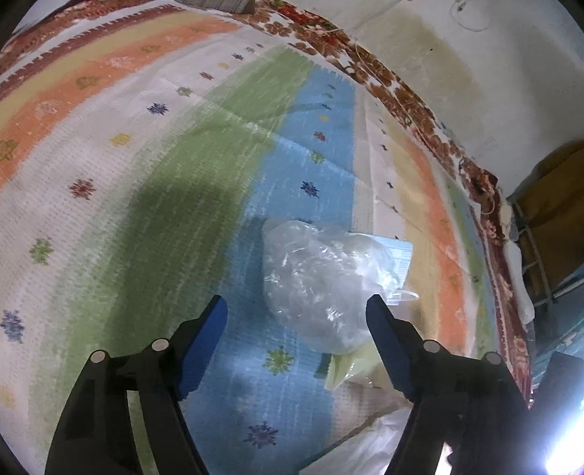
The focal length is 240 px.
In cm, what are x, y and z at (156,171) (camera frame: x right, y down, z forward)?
(-11.2, -5.5, 16.6)

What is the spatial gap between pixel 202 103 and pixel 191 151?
85 mm

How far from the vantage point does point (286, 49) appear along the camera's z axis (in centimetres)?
44.6

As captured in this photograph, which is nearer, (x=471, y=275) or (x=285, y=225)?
(x=285, y=225)

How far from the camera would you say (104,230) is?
12.6 cm

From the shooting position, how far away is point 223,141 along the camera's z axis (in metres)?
0.220

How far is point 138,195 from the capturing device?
0.150m

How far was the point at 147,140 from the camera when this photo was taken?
0.565 ft

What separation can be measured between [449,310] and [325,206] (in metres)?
0.278

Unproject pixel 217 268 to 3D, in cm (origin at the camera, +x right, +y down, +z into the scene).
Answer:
(-5.4, 2.2, 16.2)

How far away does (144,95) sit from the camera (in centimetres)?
18.9

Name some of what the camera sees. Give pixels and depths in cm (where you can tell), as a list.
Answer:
- brown floral blanket [408, 94]: 71.4 cm
- pale yellow-green wrapper [347, 367]: 15.2 cm
- crumpled clear plastic bag [324, 286]
- white thin bag [355, 447]
- stained wall [485, 63]

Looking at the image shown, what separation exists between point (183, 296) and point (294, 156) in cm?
19.8

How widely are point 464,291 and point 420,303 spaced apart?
201 millimetres

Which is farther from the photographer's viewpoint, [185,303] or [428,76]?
[428,76]

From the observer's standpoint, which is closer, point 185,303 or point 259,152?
point 185,303

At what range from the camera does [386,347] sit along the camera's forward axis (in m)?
0.083

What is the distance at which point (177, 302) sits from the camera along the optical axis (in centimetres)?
13.6
